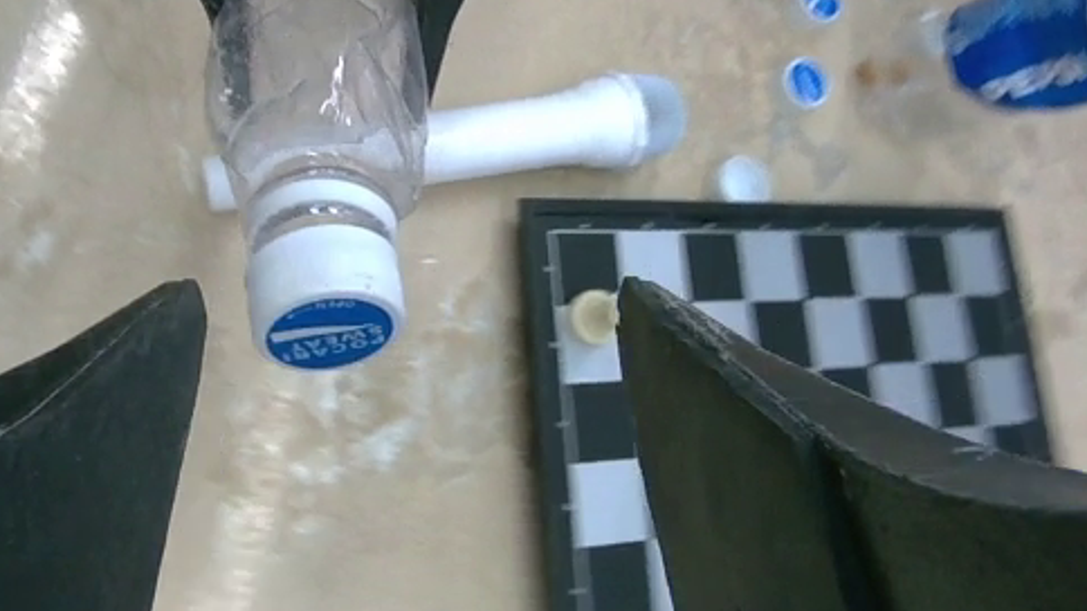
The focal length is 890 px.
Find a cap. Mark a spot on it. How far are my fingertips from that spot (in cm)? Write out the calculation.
Where the fingertips would meet: pixel (409, 302), depth: about 14.9 cm
Cap: pixel (322, 284), depth: about 15.5 cm
Ahead = object depth - fingertip depth = 15.5 - 14.9 = 0.6 cm
Right of the fingertips: about -1.5 cm
Down from the fingertips: about -0.2 cm
Total distance = sqrt(ahead^2 + right^2 + down^2) = sqrt(0.6^2 + (-1.5)^2 + (-0.2)^2) = 1.6 cm
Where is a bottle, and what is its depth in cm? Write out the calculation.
Location: (317, 97)
Opposite edges: (209, 113), (425, 113)
Span in pixels = 425 - 209 = 216 px
True span: about 5.0 cm
Distance from the camera = focal length * true span / span in pixels = 890 * 5.0 / 216 = 20.6 cm
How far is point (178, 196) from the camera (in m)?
0.388
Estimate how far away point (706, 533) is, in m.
0.106
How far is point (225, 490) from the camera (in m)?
0.366
